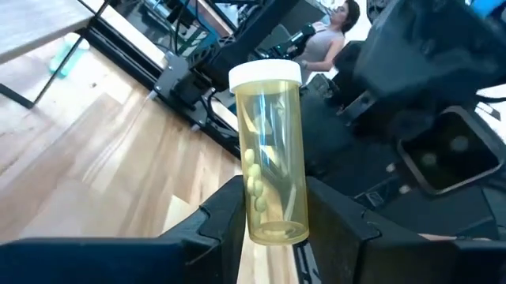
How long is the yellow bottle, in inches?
2.7 in
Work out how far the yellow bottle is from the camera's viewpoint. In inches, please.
3.8 in
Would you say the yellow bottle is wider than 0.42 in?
yes
